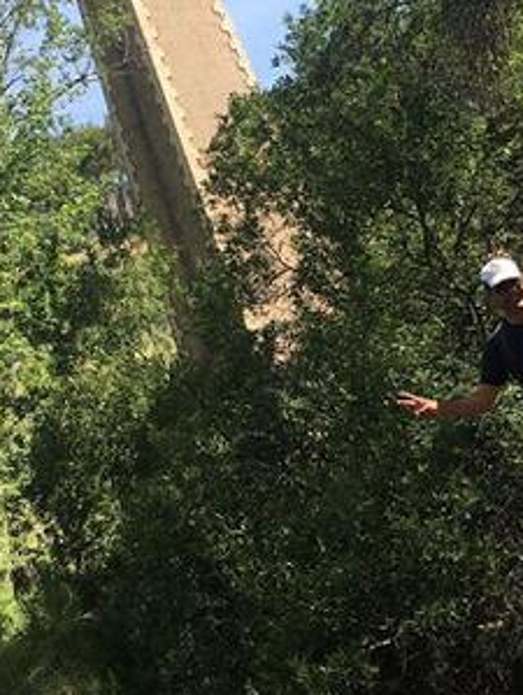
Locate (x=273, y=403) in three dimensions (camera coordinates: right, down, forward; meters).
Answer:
(0.07, 0.33, 7.21)

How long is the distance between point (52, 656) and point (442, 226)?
137 inches

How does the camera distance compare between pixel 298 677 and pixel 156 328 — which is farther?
pixel 156 328

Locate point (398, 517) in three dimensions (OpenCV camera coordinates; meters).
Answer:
(0.68, 0.84, 6.12)

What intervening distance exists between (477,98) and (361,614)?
3.10 m

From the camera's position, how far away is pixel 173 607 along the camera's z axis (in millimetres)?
6811

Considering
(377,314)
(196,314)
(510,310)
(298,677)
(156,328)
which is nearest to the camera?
(510,310)

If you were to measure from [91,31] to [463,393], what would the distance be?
27.5ft

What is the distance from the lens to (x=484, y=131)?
7456 millimetres

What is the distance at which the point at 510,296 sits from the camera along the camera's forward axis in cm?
440

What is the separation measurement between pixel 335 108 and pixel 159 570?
3.08 m

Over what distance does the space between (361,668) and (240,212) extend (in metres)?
3.64

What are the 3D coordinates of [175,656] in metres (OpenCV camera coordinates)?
(-0.46, 1.62, 6.54)

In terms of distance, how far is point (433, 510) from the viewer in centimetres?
621

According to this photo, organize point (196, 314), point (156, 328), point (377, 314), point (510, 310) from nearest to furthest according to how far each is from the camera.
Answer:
point (510, 310), point (377, 314), point (196, 314), point (156, 328)

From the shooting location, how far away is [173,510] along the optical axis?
22.6 ft

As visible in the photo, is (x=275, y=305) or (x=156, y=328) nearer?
(x=275, y=305)

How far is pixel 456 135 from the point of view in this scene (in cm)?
737

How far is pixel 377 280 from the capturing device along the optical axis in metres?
7.29

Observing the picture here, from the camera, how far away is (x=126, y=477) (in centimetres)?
821

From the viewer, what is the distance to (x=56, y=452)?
8572 millimetres

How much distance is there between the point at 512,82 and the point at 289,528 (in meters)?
3.12

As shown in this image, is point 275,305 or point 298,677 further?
point 275,305
